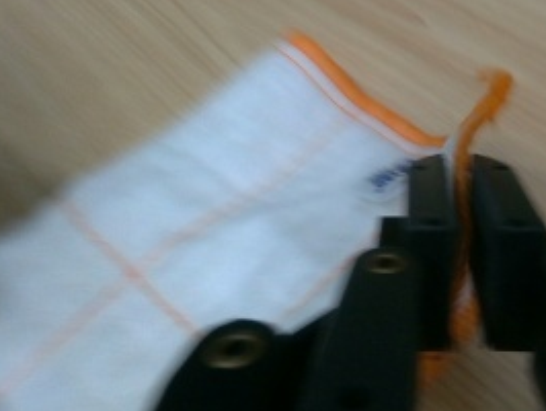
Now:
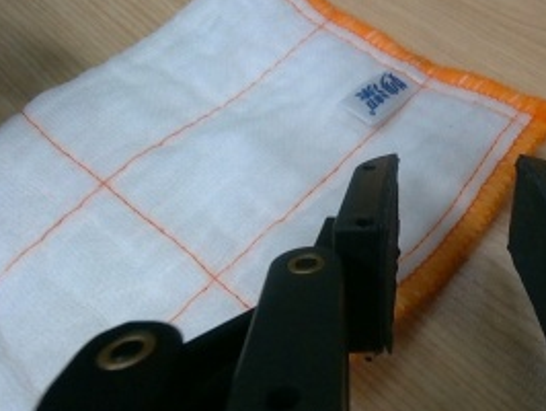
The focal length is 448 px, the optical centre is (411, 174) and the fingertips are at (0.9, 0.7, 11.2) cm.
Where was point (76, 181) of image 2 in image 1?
[108, 271]
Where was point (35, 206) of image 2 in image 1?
[68, 296]
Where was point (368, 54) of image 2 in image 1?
[391, 141]
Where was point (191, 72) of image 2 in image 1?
[223, 159]
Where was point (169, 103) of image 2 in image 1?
[200, 191]
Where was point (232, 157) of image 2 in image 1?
[255, 245]
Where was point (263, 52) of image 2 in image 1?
[292, 139]
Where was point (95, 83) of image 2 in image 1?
[131, 169]
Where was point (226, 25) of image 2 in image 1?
[259, 112]
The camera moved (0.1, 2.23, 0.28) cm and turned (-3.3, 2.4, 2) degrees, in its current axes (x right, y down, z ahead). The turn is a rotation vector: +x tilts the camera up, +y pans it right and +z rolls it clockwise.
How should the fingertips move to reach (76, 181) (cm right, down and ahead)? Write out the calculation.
Same point in image 1: (108, 271)
Lens distortion: small
Without the rotation = (108, 271) rotated by (3.3, -2.4, -2) degrees = (87, 258)
Disparity in y = 258 − 181 = 77 px
Pixels from centre = 258 − 174 = 84 px
Depth = (focal length × move down − pixels from centre × move ahead) ÷ disparity = (448 × 2.23 − 84 × 0.28) ÷ 77 = (999.04 − 23.52) ÷ 77 = 975.52 ÷ 77 = 12.7 cm
Right of the camera = (x − centre x) × depth ÷ focal length = (76 − 411) × 12.7 ÷ 448 = -9.5 cm
Down from the camera = (y − centre y) × depth ÷ focal length = (181 − 174) × 12.7 ÷ 448 = 0.2 cm
From the fingertips = (right, down, depth) − fingertips = (-9.5, 0.2, 12.7) − (0.9, 0.7, 11.2) = (-10.4, -0.5, 1.5) cm
Between the fingers? no
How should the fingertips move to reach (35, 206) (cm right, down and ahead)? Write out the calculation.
Same point in image 1: (68, 296)
Lens distortion: small
Without the rotation = (68, 296) rotated by (3.3, -2.4, -2) degrees = (47, 285)
Disparity in y = 285 − 206 = 79 px
Pixels from centre = 285 − 174 = 111 px
Depth = (focal length × move down − pixels from centre × move ahead) ÷ disparity = (448 × 2.23 − 111 × 0.28) ÷ 79 = (999.04 − 31.08) ÷ 79 = 967.96 ÷ 79 = 12.3 cm
Right of the camera = (x − centre x) × depth ÷ focal length = (35 − 411) × 12.3 ÷ 448 = -10.3 cm
Down from the camera = (y − centre y) × depth ÷ focal length = (206 − 174) × 12.3 ÷ 448 = 0.9 cm
From the fingertips = (right, down, depth) − fingertips = (-10.3, 0.9, 12.3) − (0.9, 0.7, 11.2) = (-11.2, 0.2, 1.1) cm
Between the fingers? no
